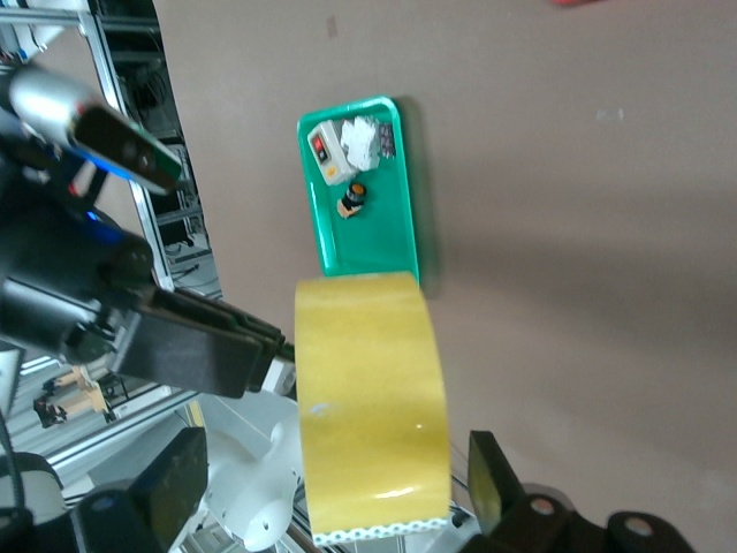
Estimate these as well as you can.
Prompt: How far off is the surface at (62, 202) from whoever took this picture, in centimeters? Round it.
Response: 22 cm

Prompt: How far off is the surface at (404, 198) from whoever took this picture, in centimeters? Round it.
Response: 73 cm

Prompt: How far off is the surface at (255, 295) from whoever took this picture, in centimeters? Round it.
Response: 128 cm

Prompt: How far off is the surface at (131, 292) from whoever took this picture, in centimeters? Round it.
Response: 22 cm

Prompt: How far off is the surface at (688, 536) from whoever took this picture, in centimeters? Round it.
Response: 58 cm

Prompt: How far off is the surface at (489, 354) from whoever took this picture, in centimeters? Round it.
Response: 73 cm

